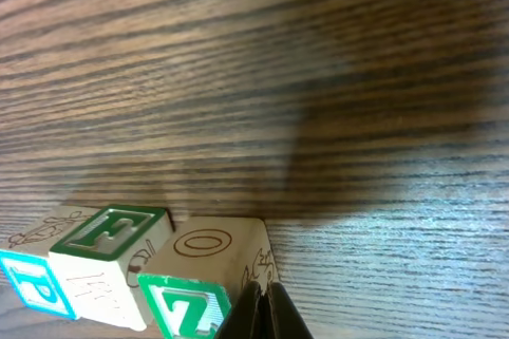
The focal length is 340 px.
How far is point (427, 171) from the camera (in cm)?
8.7
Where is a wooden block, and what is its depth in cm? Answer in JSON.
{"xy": [99, 256], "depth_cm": 10.4}
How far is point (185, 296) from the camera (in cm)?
9.2
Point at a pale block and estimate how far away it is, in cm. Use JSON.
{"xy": [22, 251], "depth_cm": 11.6}
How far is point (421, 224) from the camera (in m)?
0.094
